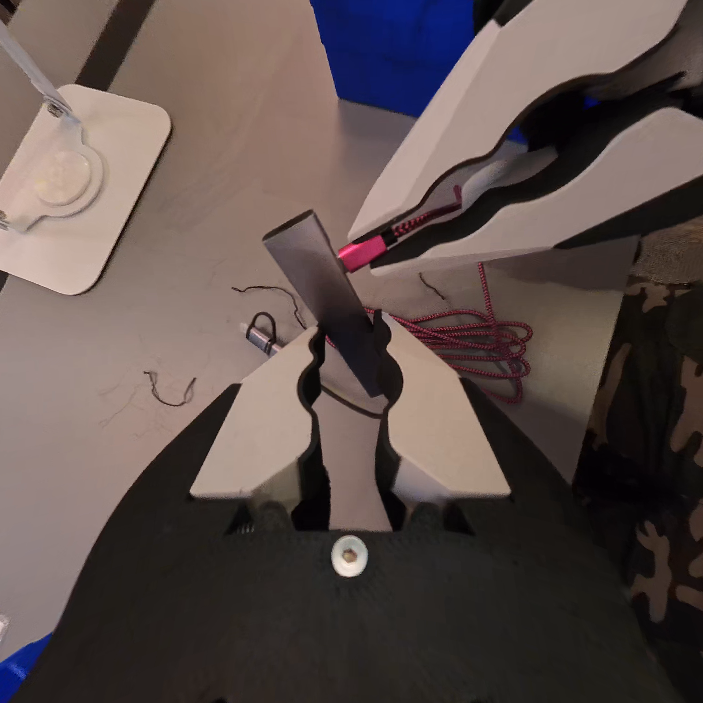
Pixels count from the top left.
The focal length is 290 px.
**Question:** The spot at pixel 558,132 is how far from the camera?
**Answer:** 10.8 centimetres.

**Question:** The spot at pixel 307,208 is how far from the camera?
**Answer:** 29.1 centimetres.

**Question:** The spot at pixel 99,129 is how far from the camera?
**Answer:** 32.6 centimetres.

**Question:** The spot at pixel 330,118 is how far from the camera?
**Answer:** 30.3 centimetres.

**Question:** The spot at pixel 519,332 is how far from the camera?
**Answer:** 25.2 centimetres.

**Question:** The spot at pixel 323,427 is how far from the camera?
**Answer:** 25.7 centimetres.

